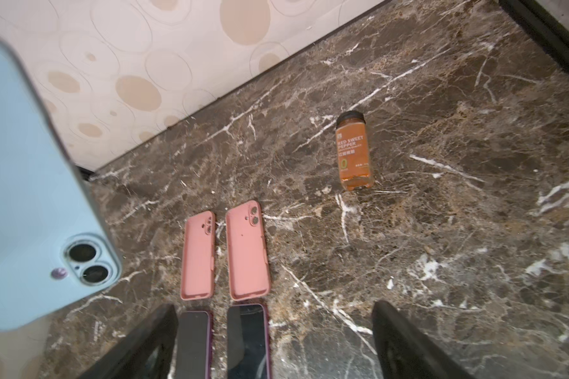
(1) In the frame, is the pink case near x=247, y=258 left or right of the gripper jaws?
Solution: left
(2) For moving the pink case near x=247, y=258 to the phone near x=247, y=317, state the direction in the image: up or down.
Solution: down
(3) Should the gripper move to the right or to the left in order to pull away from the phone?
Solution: right
